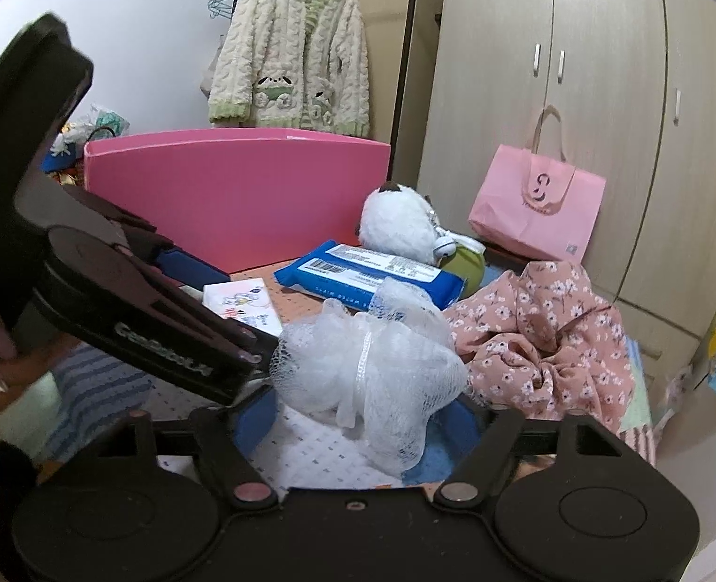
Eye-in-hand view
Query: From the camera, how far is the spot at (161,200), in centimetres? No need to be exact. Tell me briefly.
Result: The spot at (161,200) sits 21 centimetres from the camera.
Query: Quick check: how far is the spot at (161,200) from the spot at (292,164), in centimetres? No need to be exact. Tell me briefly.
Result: The distance separating the spot at (161,200) and the spot at (292,164) is roughly 11 centimetres.
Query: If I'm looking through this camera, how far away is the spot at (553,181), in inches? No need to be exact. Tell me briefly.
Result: Along the camera's viewing axis, the spot at (553,181) is 29 inches out.
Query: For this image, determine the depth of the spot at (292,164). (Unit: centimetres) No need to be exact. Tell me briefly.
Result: The spot at (292,164) is at a depth of 27 centimetres.
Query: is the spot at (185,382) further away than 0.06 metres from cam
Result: Yes
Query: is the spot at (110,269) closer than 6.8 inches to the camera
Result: Yes
